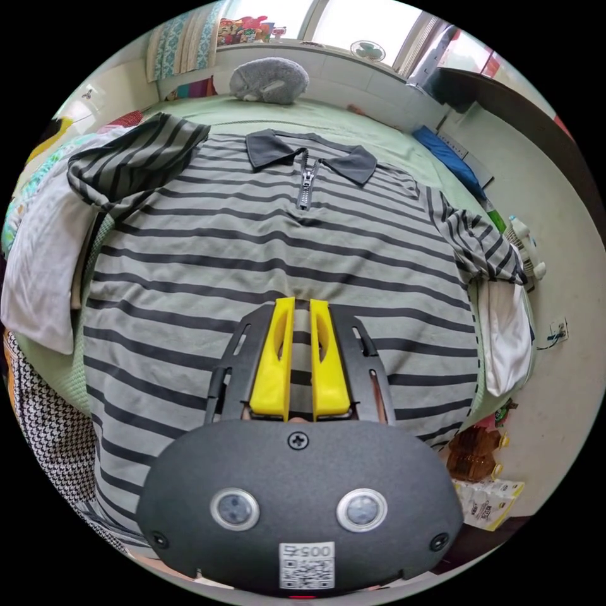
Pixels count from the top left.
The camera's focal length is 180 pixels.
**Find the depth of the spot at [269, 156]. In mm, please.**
223

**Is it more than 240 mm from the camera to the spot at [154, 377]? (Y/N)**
N

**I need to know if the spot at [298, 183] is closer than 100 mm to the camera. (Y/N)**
N

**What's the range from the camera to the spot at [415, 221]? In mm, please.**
224

